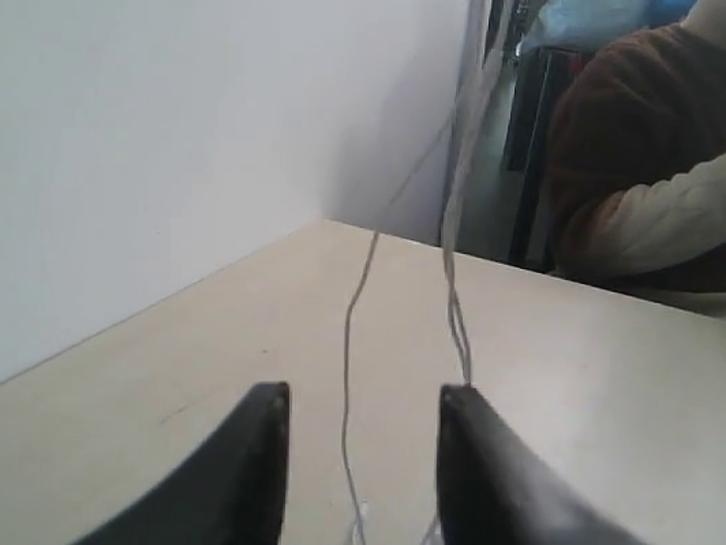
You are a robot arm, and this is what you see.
Measure how much further back point 715,0 is relative to point 354,368. Reply in plain English.
From the viewpoint, point 715,0 is farther than point 354,368 by approximately 15.0 inches.
Measure how much further back point 429,178 is relative to point 27,280. Reply in plain English.
From the viewpoint, point 429,178 is farther than point 27,280 by approximately 30.6 inches.
Measure how much further back point 527,204 is relative to point 549,481. Reply in plain English.
From the viewpoint, point 527,204 is farther than point 549,481 by approximately 93.9 inches.
Straight-line distance, point 27,280 to point 549,481? Reply in plain English.
The 3D distance between point 27,280 and point 549,481 comes to 21.6 inches.
